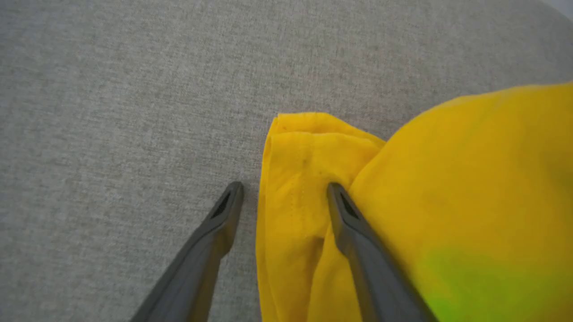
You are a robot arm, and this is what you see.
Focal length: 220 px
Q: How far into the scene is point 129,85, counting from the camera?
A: 10.3cm
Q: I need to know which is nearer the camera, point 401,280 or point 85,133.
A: point 401,280
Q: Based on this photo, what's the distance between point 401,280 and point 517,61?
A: 20.1cm
